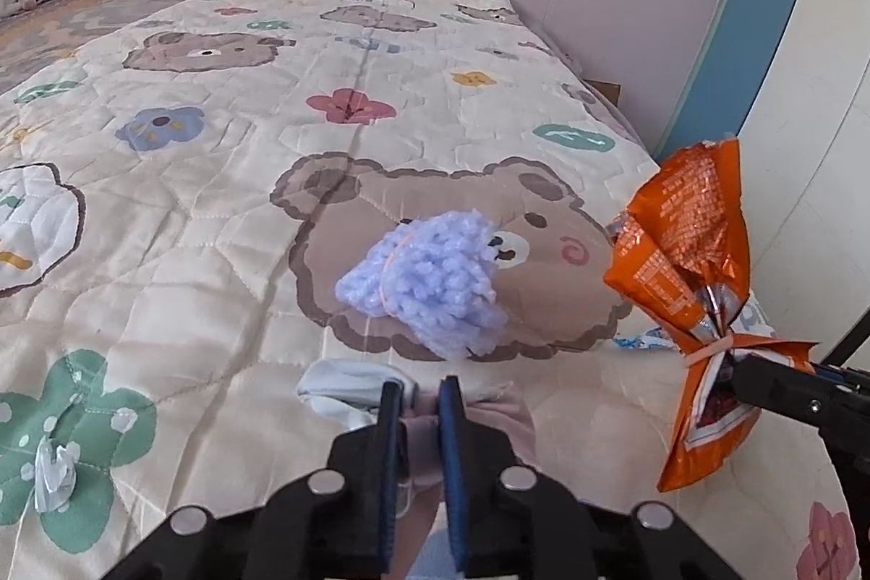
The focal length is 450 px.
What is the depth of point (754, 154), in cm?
99.1
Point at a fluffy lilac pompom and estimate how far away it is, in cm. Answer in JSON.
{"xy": [425, 275], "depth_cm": 16.6}
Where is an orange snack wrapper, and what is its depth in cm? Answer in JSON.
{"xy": [678, 240], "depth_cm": 14.7}
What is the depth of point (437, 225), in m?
0.17
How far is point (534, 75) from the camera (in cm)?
60.6
